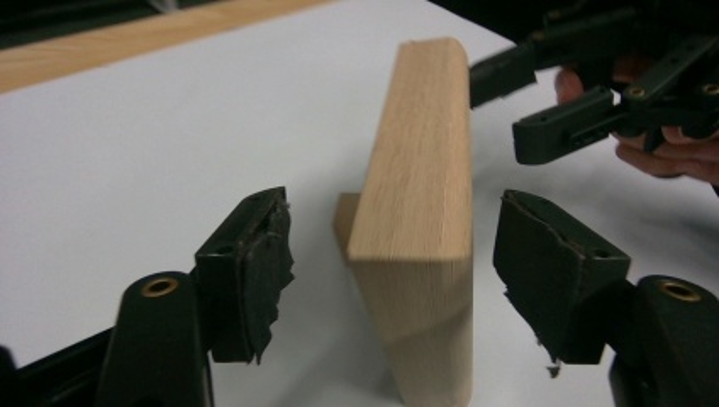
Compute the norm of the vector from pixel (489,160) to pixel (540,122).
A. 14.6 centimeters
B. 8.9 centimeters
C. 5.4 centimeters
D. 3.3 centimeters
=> A. 14.6 centimeters
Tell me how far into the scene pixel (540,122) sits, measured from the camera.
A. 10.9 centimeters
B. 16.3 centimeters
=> B. 16.3 centimeters
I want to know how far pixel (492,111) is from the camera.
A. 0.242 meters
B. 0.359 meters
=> B. 0.359 meters
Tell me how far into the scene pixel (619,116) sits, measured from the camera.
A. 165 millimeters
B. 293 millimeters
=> A. 165 millimeters
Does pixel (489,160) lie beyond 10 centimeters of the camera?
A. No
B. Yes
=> B. Yes
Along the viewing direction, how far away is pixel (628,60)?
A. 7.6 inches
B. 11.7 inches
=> A. 7.6 inches
